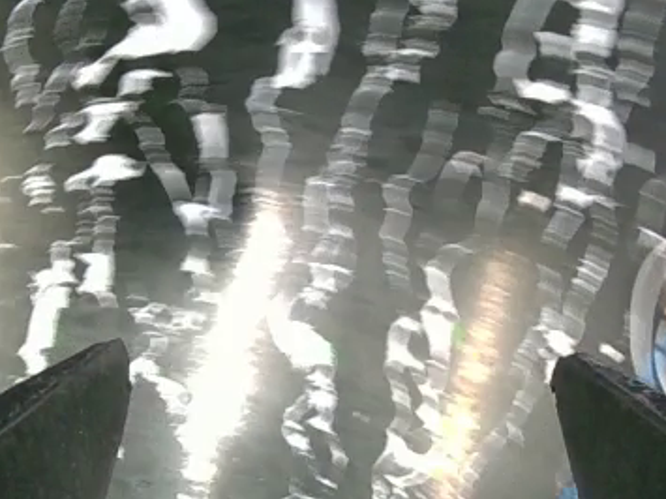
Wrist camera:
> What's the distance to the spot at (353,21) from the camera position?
The camera sees the spot at (353,21) at a depth of 29.0cm.
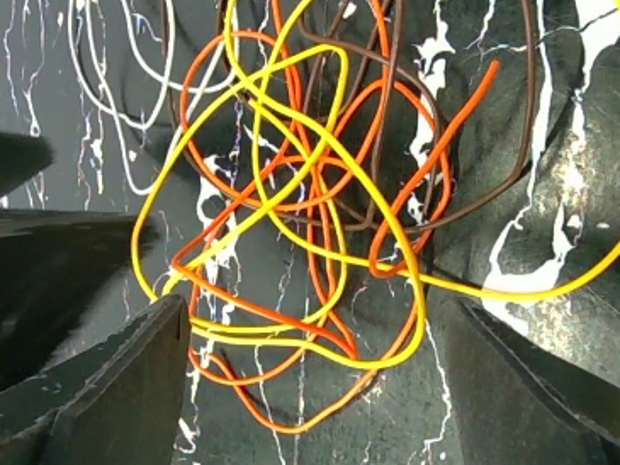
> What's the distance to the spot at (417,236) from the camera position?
The camera sees the spot at (417,236) at a depth of 20.0cm.
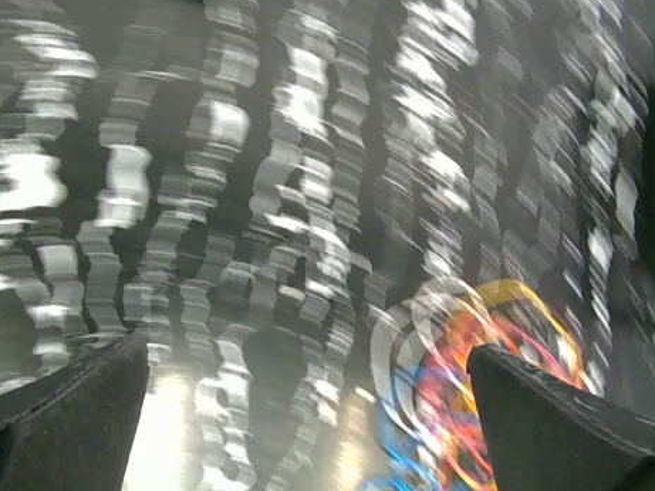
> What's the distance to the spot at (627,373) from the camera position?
The camera sees the spot at (627,373) at a depth of 51.8cm.
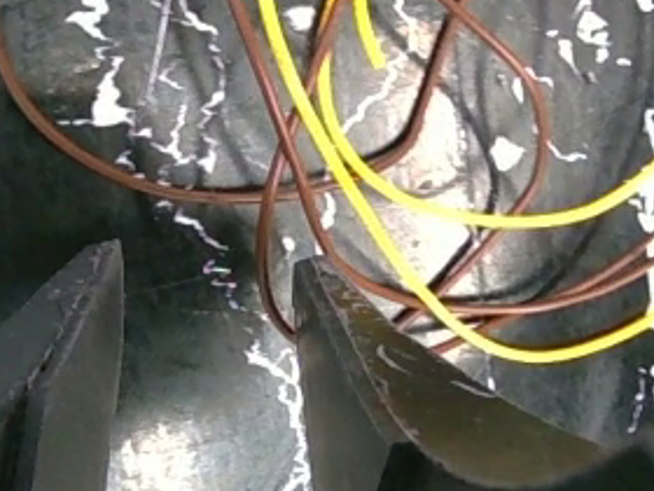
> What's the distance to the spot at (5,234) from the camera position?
The camera sees the spot at (5,234) at a depth of 14.4cm.
